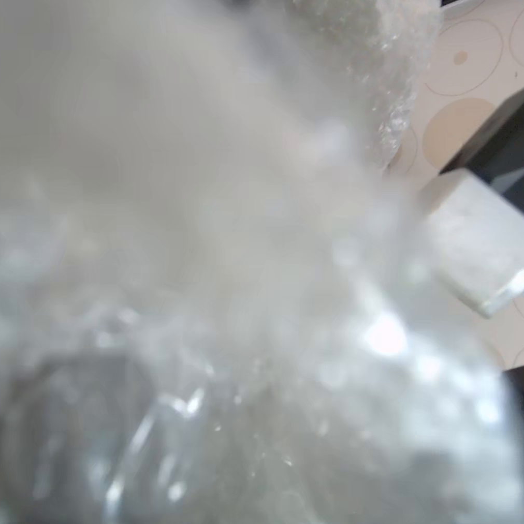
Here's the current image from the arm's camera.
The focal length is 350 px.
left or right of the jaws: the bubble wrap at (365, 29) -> right
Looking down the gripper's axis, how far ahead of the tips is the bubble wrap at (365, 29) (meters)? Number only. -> 0.128
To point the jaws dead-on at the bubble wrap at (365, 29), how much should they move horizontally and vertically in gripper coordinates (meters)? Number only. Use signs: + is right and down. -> (0.062, -0.117)
